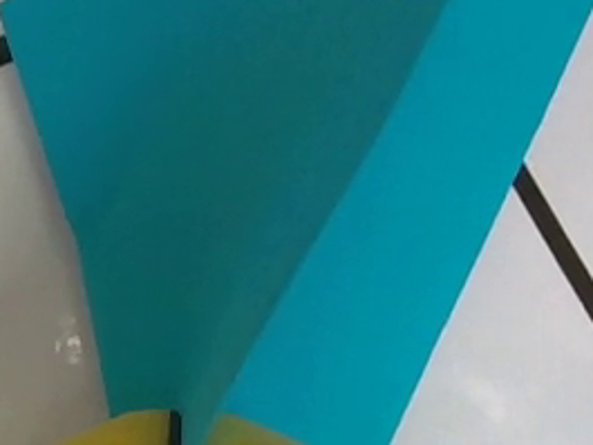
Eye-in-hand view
is the surface at (133, 166) behind the surface at (560, 425) depth-wise -> No
Tell me the distance from the viewpoint to the surface at (585, 399). I need it in millimeters. Digits only. -> 135
Of the surface at (573, 157) and the surface at (321, 379), which sits deeper in the scene? -> surface at (573, 157)
Find the distance between the surface at (509, 336) and the camera. I need it in millimeters. Digits only. -> 133
Is the surface at (370, 412) at less than 280 mm from the camera? -> Yes
Taking depth into account, what's the distance between the surface at (321, 379) and the surface at (370, 412), in millimeters? Digits only. -> 9
